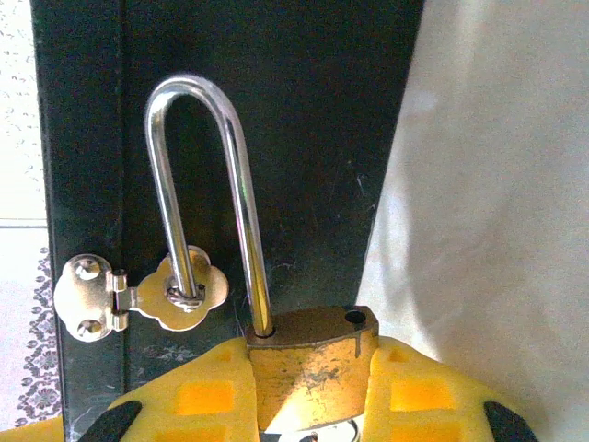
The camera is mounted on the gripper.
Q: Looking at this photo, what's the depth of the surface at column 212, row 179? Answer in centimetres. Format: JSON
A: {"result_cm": 8.5}
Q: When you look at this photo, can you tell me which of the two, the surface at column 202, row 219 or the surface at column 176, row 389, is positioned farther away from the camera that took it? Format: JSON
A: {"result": "surface at column 202, row 219"}
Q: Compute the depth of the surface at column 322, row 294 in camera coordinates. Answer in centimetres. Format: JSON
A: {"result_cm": 11.2}
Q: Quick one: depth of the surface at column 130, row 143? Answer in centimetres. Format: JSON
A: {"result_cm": 7.4}
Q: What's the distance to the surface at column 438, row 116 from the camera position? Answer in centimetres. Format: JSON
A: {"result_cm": 8.9}
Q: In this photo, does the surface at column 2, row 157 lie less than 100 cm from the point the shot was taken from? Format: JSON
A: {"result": true}
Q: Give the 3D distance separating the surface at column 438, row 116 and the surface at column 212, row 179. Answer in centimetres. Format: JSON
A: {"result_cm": 5.7}
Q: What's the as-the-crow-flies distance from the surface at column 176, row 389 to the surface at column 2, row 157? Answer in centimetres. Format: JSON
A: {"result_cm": 65.6}
